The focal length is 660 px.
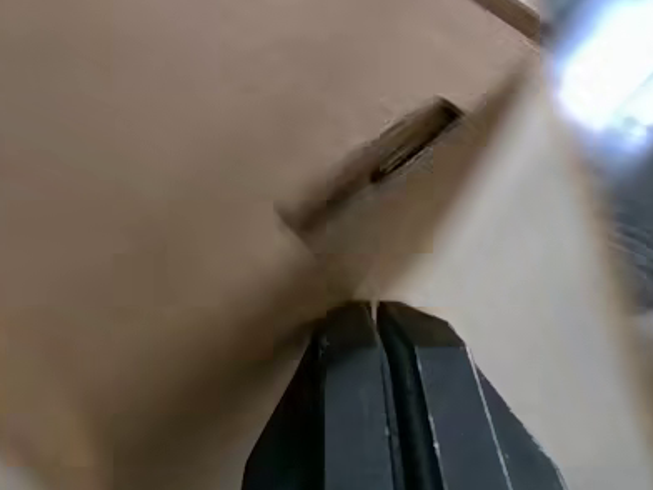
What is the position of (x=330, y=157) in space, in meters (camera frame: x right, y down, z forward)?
(0.001, -0.012, 0.093)

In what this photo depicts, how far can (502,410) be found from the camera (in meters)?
0.068

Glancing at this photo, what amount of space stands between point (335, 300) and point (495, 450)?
0.027 metres

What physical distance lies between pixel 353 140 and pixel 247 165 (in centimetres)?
1.7

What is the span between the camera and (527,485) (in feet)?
0.201

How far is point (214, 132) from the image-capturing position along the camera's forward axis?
0.092 metres

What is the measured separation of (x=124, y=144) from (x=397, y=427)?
0.051m

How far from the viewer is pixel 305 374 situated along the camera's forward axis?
0.070 m

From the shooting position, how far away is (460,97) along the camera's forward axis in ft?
0.372

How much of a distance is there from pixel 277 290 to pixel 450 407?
0.080 ft

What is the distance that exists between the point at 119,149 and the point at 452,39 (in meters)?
0.070

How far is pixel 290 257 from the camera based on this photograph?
0.081 metres

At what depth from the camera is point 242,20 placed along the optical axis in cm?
11.3

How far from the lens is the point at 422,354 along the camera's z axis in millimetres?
73

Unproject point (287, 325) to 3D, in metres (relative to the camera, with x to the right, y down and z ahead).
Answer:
(-0.005, 0.010, 0.078)

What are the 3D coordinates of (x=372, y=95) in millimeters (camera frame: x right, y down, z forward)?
(7, -24, 106)

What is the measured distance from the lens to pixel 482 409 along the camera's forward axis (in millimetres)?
67
